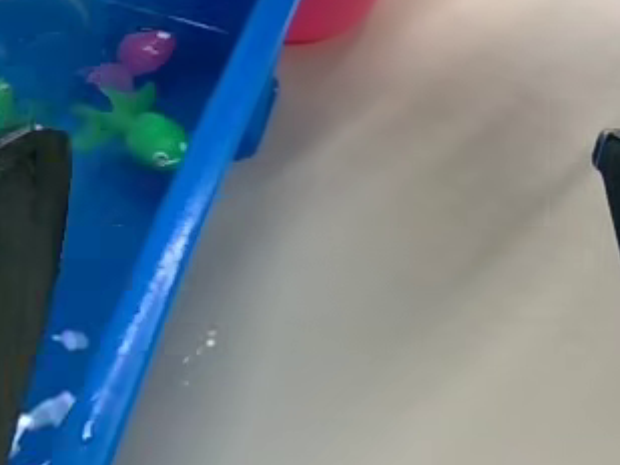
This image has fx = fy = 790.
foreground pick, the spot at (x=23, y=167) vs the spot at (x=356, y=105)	spot at (x=23, y=167)
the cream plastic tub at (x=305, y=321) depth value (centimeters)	no cream plastic tub visible
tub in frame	yes
